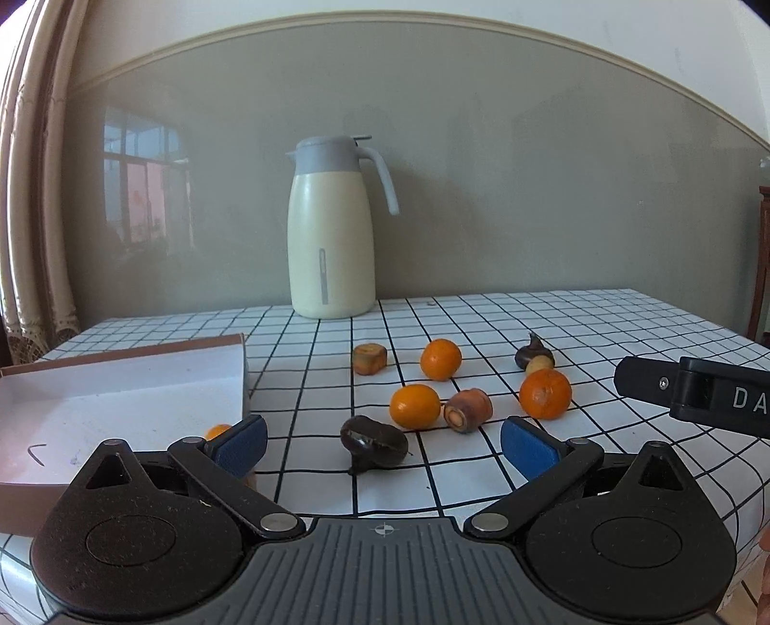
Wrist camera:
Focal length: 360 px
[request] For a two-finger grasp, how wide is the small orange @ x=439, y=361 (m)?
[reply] About 0.038 m
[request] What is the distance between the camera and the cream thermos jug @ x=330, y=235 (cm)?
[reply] About 47.4 cm
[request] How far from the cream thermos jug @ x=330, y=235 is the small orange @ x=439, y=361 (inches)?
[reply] About 10.1 in
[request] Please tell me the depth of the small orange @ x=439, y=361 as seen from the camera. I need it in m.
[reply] About 0.311 m
